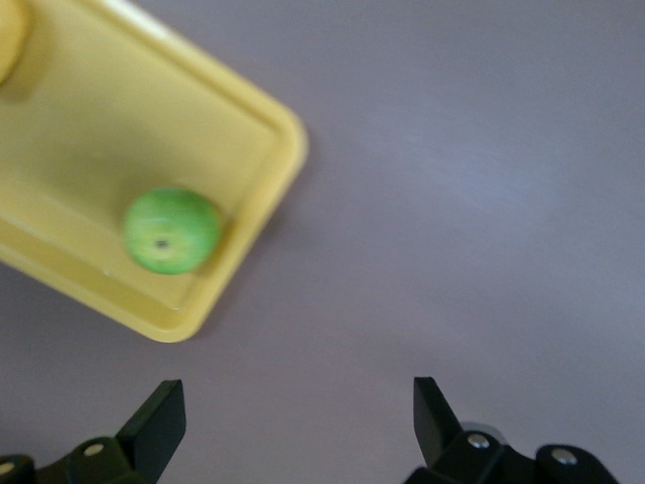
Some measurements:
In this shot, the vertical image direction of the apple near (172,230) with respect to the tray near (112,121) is down.
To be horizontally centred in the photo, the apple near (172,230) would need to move right.
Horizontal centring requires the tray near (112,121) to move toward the right.
